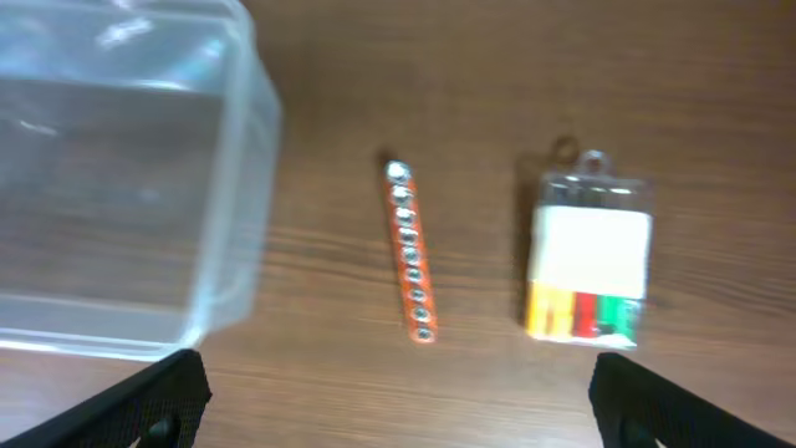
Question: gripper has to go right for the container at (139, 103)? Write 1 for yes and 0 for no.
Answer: 0

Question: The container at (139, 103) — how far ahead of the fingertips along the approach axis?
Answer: 9.5 inches

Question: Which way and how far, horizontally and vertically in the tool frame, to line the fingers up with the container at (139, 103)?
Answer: left 7.7 inches / up 1.1 inches

